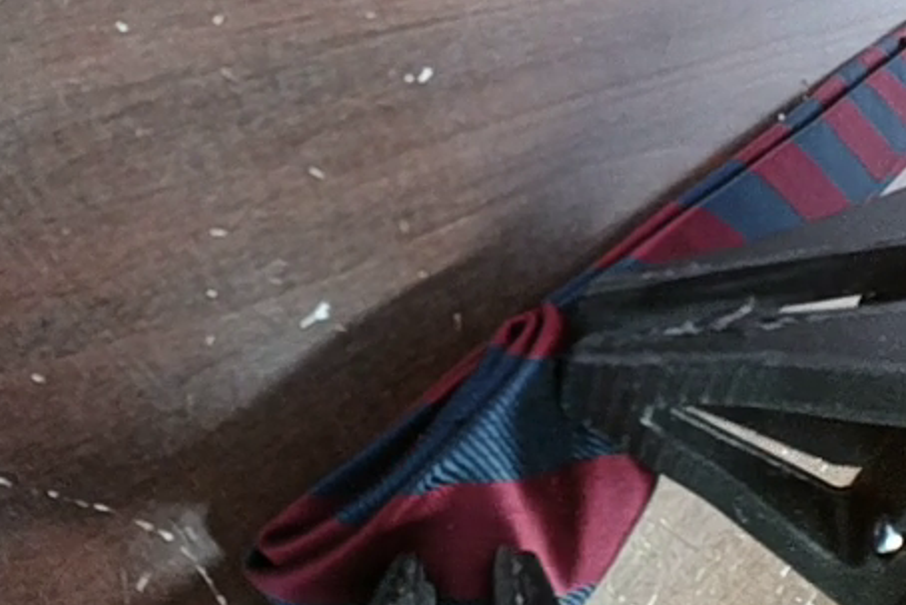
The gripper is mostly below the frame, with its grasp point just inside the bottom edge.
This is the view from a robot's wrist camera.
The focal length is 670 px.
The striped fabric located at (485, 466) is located 2 centimeters from the end effector's fingertips.
